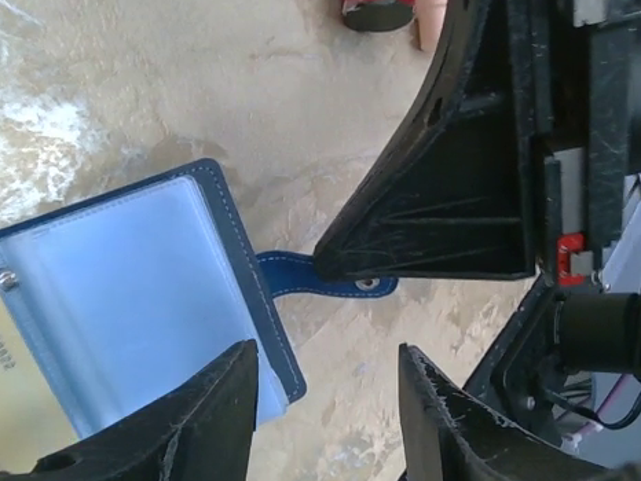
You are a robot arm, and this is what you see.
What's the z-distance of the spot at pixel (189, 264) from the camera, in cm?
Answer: 20
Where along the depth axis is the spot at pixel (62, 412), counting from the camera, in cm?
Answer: 17
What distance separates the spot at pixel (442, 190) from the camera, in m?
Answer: 0.18
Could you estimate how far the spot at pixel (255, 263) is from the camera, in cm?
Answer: 20
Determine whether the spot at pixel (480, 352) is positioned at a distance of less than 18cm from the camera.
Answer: Nope.
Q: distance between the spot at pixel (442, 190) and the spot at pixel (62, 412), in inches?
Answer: 6
